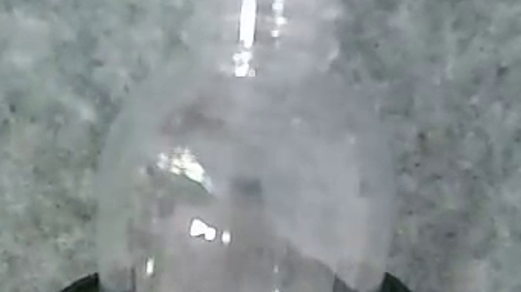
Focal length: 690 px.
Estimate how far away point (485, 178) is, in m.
0.128
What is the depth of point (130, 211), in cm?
11.6
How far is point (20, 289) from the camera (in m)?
0.133
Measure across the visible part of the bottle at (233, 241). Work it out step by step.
Actual size ~ 5.2 cm
Edge pixels: (100, 241), (388, 241)
Size in pixels = 388 - 100 = 288 px
